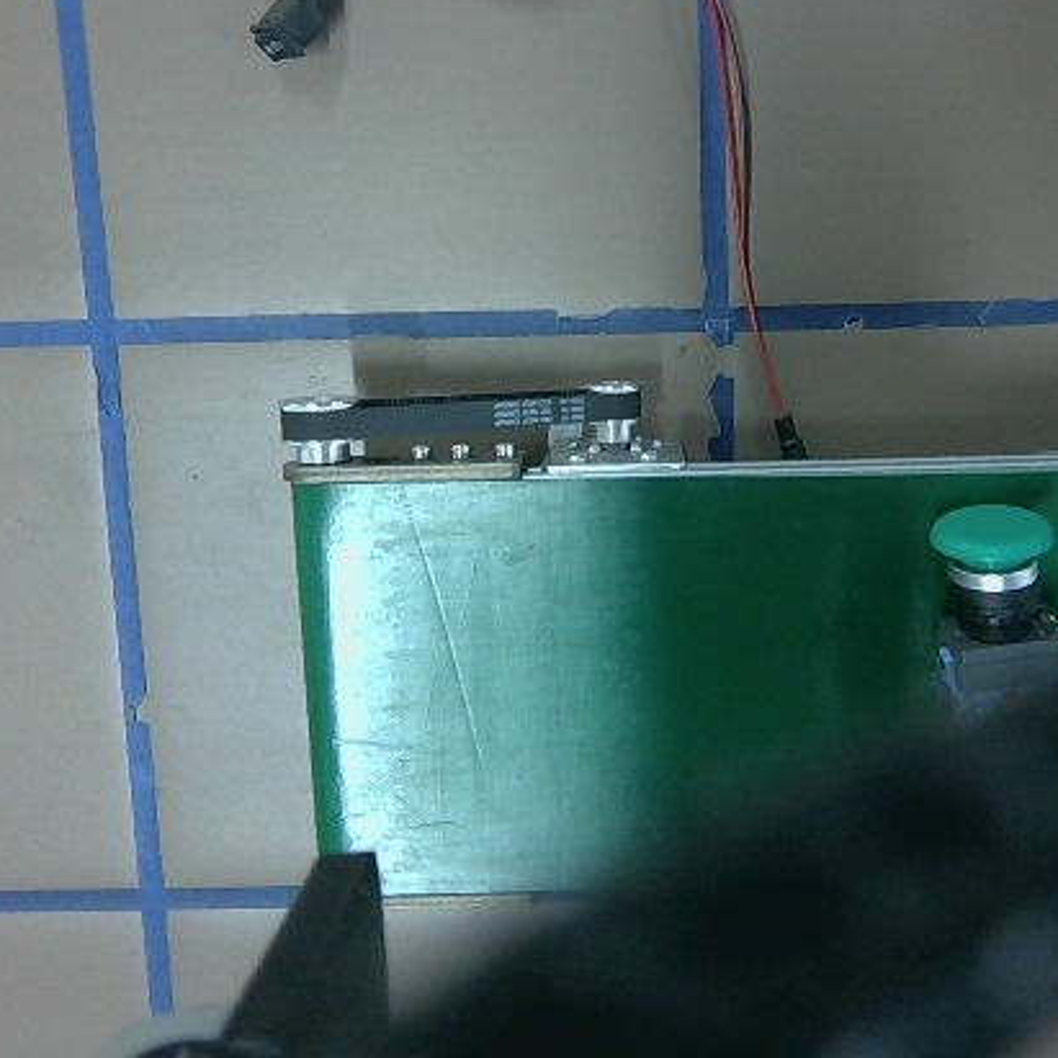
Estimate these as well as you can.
(1) How far back from the lens is the green button? In inches, please. Return JSON.
Solution: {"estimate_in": 15.6}
(2) length the green button please
In inches, please. Return JSON.
Solution: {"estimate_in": 1.6}
